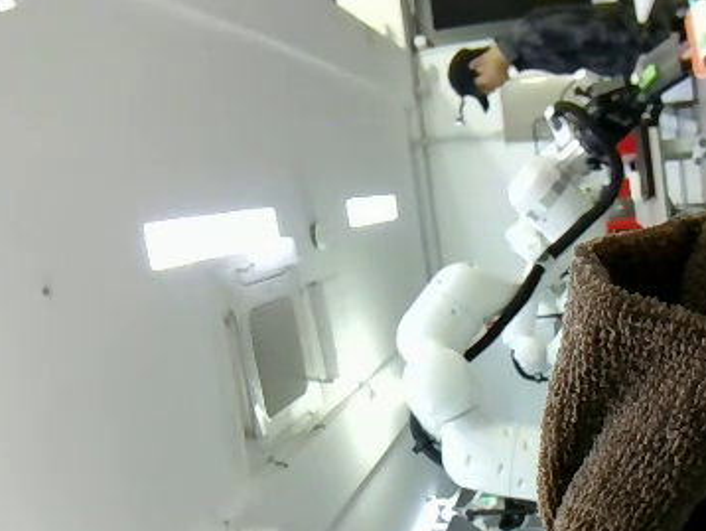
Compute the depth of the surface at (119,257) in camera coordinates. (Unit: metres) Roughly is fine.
Somewhere near 2.5 m.
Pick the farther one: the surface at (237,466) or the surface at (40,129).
The surface at (237,466) is the more distant one.
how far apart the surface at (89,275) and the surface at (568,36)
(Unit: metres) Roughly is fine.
My estimate is 1.8 m.
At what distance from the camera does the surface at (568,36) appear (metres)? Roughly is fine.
The camera is 2.4 m from the surface at (568,36).
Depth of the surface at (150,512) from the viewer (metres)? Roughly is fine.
Roughly 2.4 m from the viewpoint.
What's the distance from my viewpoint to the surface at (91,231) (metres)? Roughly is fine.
Depth: 2.4 m.
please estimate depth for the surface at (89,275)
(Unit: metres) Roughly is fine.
About 2.3 m.
